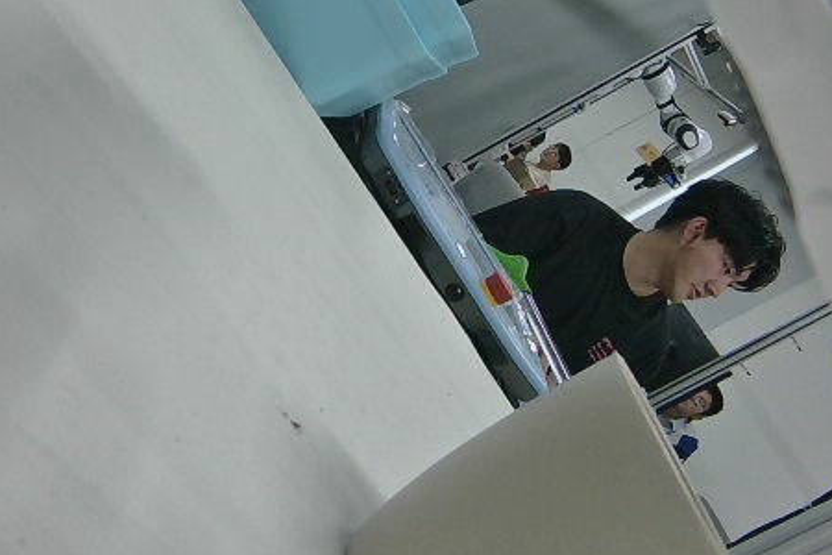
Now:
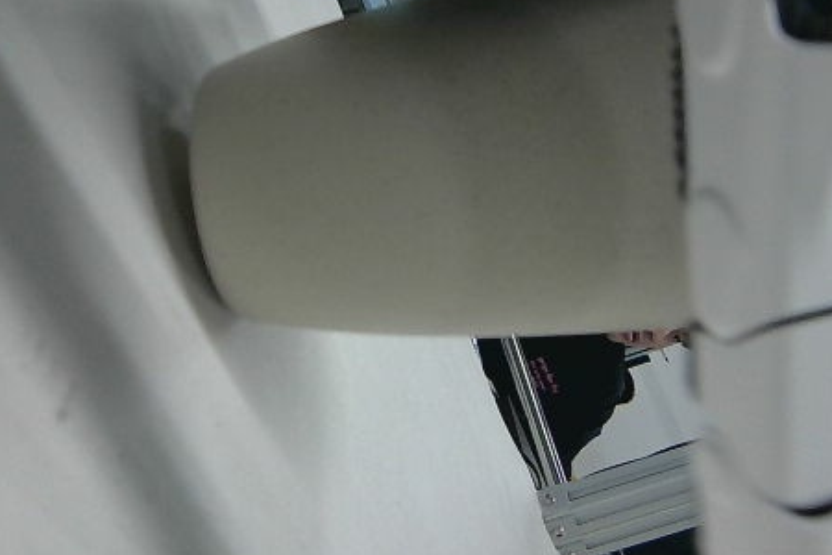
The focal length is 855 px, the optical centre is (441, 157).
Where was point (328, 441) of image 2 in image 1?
out of view
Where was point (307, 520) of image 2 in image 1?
out of view
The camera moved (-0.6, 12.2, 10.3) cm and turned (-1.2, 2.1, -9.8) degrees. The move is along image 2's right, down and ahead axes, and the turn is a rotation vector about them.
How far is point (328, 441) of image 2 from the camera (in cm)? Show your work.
Match in image 1: out of view, so can't triangulate
Depth by eye ≈ 20.4 cm
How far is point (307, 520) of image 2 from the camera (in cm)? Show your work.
Match in image 1: out of view, so can't triangulate
Depth by eye ≈ 17.5 cm
